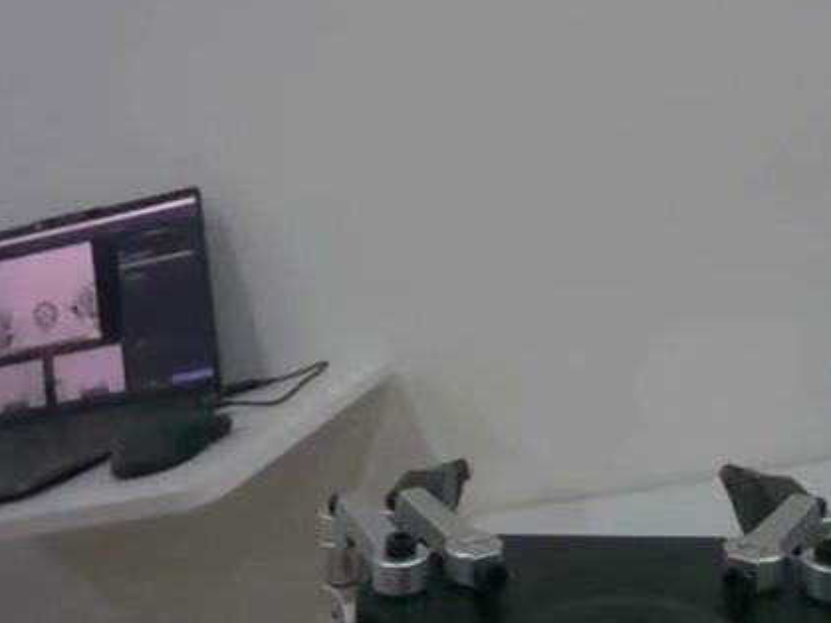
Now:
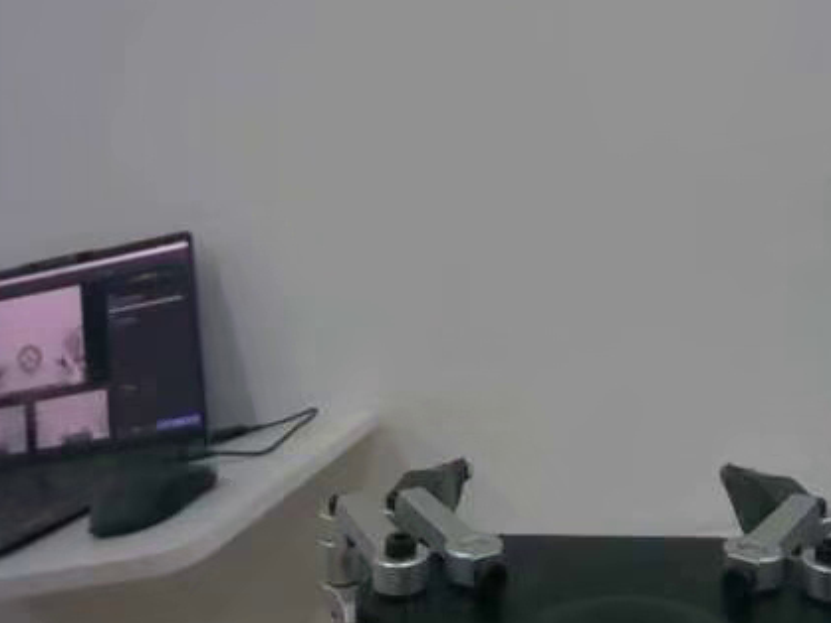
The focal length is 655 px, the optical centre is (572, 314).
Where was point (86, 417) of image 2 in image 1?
[102, 372]
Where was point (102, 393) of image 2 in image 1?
[116, 348]
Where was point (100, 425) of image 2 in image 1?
[116, 379]
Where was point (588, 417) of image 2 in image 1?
[595, 368]
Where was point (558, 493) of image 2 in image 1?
[566, 443]
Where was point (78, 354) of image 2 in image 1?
[91, 309]
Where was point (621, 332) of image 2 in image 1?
[628, 283]
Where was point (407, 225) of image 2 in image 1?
[414, 178]
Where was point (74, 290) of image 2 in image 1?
[85, 247]
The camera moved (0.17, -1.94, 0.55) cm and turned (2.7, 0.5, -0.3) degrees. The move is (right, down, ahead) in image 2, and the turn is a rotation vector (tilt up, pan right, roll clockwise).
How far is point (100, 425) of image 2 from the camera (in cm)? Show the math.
Match in image 1: (116, 379)
Lens distortion: small
With the camera's turn undone = (116, 379) rotated by (-2.7, -0.5, 0.3) degrees = (104, 408)
Parallax in y = 408 - 425 = -17 px
Pixels from centre = 408 - 314 = 94 px
Depth = (focal length × move down - pixels from centre × move ahead) / parallax = (655 × (-1.94) - 94 × 0.55) / (-17) = (-1270.7 - 51.7) / (-17) = -1322.4 / (-17) = 77.8 cm
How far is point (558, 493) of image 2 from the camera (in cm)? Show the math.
Match in image 1: (566, 443)
Lens distortion: small
With the camera's turn undone = (566, 443) rotated by (-2.7, -0.5, 0.3) degrees = (559, 475)
Parallax in y = 475 - 493 = -18 px
Pixels from centre = 475 - 314 = 161 px
Depth = (focal length × move down - pixels from centre × move ahead) / parallax = (655 × (-1.94) - 161 × 0.55) / (-18) = (-1270.7 - 88.55) / (-18) = -1359.25 / (-18) = 75.5 cm
